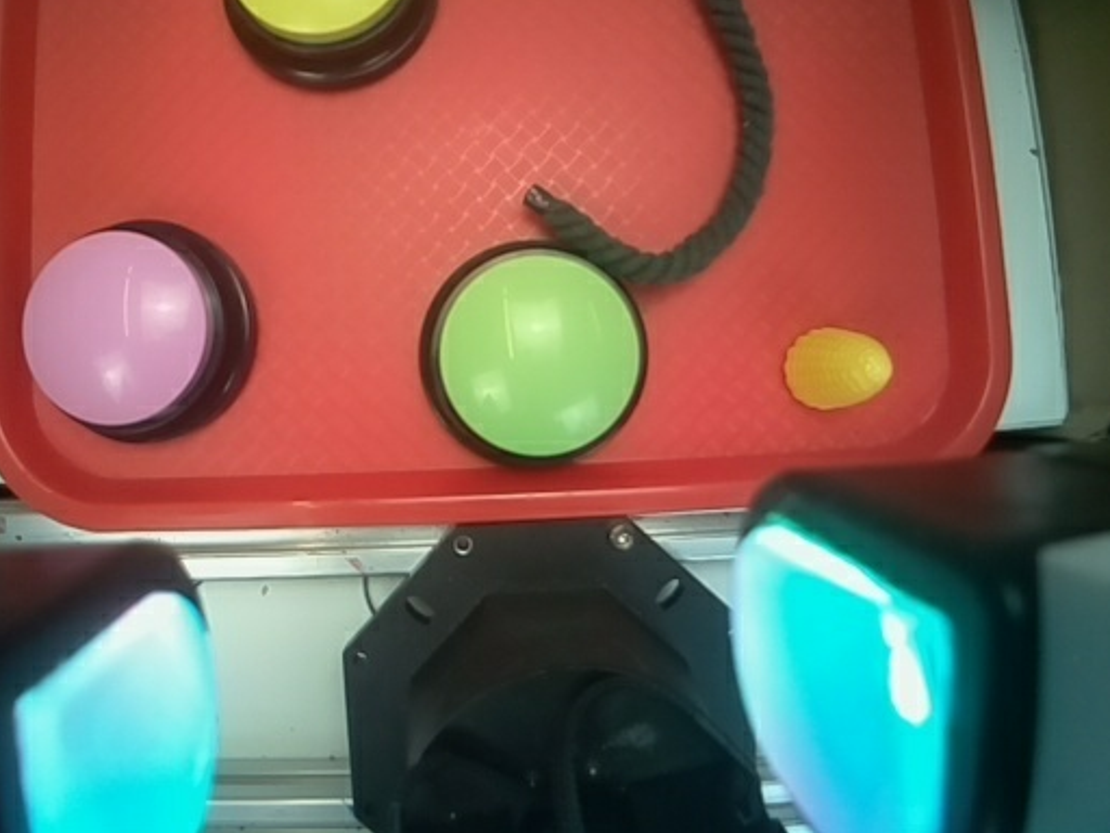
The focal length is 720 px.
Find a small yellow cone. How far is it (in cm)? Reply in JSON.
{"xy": [837, 367], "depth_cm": 26.5}
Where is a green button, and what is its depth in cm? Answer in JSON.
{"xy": [534, 352], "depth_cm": 25.1}
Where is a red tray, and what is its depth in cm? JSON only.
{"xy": [109, 83], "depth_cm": 28.8}
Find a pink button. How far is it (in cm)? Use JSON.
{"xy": [120, 330], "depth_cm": 24.4}
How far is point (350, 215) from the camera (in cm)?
28.7
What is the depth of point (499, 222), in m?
0.29
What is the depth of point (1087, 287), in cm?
28.6
